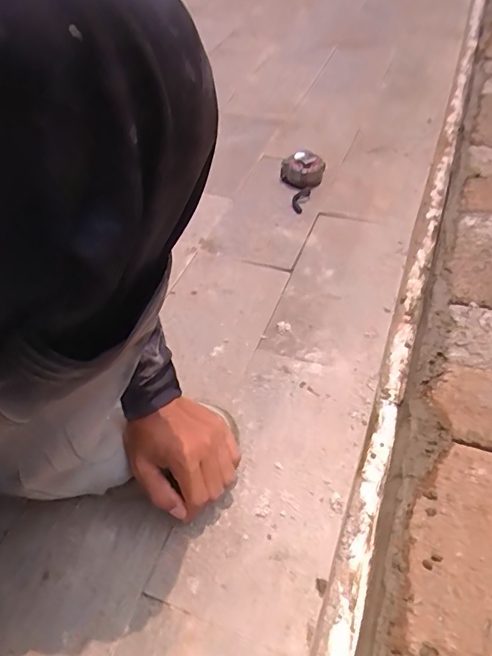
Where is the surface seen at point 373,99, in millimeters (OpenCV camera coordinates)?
(241, -432, 967)

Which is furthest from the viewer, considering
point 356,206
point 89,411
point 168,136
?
point 356,206

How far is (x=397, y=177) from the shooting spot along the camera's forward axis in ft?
2.870

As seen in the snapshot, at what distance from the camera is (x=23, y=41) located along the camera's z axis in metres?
0.171

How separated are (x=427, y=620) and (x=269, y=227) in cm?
57.3

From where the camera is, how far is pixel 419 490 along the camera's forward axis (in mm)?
492

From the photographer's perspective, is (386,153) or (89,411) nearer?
(89,411)

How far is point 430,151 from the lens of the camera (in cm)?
95.0

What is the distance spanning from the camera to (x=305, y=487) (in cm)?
50.3

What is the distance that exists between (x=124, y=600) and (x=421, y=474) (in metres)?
0.299

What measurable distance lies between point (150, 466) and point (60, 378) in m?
0.201

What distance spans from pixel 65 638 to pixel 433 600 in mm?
310

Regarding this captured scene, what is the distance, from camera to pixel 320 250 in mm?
750

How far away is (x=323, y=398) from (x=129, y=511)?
23.7cm

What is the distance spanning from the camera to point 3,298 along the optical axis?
0.229 m

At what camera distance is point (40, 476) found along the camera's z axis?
0.415 meters

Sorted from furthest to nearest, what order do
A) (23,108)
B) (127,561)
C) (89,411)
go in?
(127,561) > (89,411) > (23,108)

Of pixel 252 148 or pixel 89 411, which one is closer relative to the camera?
pixel 89 411

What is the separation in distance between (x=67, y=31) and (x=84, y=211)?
0.065 m

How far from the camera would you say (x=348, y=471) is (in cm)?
51.6

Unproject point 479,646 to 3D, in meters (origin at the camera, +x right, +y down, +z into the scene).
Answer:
(0.183, 0.251, 0.401)

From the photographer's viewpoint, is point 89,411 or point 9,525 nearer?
point 89,411

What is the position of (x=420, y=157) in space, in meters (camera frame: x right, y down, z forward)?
(0.308, -0.300, 0.899)
